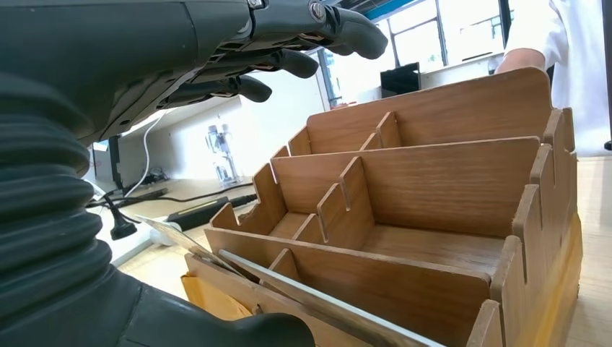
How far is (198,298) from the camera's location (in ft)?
0.716

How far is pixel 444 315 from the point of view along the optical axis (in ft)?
0.363

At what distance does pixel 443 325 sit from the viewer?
0.112m

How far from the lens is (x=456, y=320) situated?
108mm
